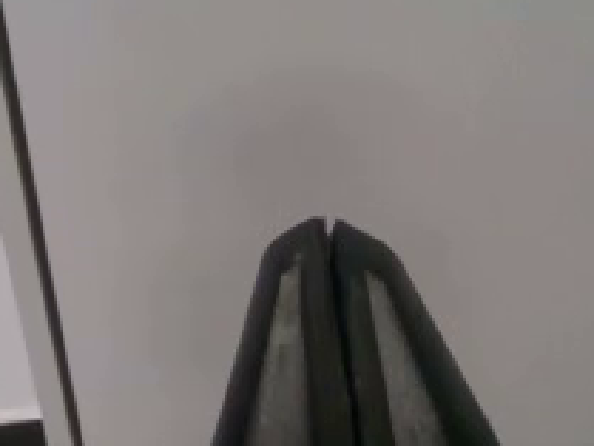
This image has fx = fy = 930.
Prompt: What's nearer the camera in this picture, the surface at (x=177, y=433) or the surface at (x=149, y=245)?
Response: the surface at (x=149, y=245)

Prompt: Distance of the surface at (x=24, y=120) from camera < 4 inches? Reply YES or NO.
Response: NO

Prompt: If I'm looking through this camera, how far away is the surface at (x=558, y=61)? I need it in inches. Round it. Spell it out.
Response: nine inches

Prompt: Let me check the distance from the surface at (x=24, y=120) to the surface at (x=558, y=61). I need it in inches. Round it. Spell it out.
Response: five inches

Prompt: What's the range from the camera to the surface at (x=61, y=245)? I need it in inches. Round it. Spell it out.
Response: nine inches

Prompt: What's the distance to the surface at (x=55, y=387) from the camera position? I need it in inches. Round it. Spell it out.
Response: ten inches

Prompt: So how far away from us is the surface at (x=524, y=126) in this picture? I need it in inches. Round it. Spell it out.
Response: ten inches

